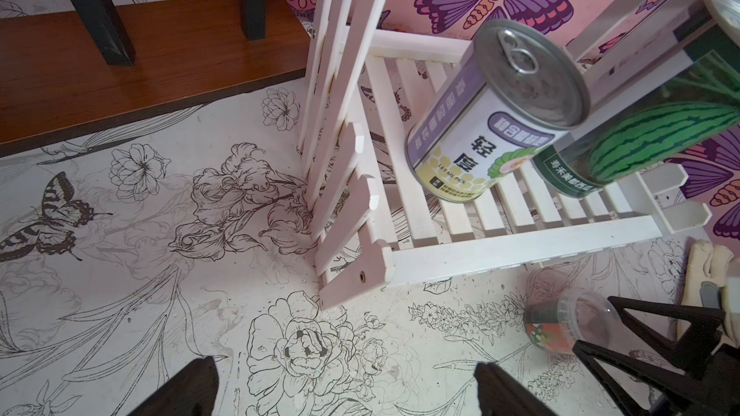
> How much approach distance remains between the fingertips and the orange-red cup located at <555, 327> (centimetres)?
15.5
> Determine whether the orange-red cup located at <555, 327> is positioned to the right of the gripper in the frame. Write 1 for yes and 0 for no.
1
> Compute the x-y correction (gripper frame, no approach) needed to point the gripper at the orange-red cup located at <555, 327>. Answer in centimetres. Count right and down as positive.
23.0, 14.6
